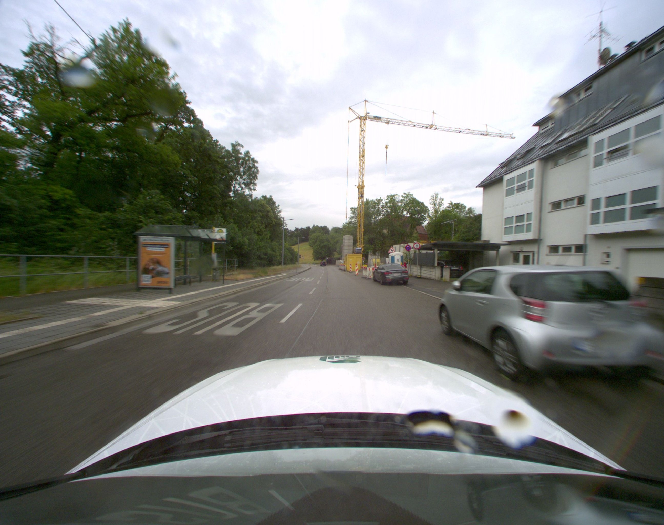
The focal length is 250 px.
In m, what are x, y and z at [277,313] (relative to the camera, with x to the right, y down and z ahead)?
(-1.76, 1.55, 7.36)

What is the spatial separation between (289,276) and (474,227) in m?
18.6

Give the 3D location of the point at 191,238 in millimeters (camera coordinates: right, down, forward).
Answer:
(-6641, -1025, 11345)

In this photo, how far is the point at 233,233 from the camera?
24.2 metres

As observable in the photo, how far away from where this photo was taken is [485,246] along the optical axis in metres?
19.4

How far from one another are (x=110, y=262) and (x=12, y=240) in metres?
3.38

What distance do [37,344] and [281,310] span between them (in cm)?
494

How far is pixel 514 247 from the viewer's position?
18.9 metres

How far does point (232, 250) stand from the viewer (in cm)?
2712

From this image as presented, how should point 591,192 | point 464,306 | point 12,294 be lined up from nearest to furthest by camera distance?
point 464,306
point 12,294
point 591,192

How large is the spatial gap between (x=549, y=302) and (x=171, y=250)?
1136 cm

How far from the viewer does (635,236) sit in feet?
37.7

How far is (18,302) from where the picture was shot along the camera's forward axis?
700cm

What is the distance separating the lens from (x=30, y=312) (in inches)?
231

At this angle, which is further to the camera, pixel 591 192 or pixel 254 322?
pixel 591 192

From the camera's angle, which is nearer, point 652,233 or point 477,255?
point 652,233

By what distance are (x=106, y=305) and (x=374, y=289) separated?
36.0ft

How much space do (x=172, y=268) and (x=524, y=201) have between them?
2148cm

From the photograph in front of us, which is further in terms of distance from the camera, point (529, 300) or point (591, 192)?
point (591, 192)

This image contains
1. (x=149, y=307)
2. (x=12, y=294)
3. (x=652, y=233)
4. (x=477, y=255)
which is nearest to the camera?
(x=149, y=307)

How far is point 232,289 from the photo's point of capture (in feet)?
38.7

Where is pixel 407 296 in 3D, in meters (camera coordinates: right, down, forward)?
(3.11, 1.53, 10.94)

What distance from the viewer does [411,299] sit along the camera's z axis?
389 inches
